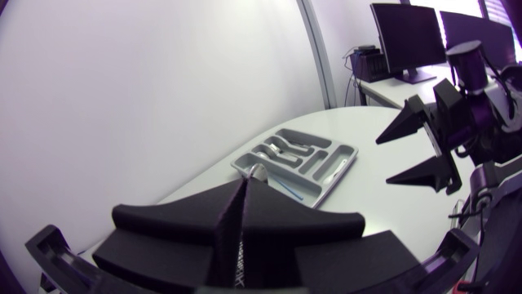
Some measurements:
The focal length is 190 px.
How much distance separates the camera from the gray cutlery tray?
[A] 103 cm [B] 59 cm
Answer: B
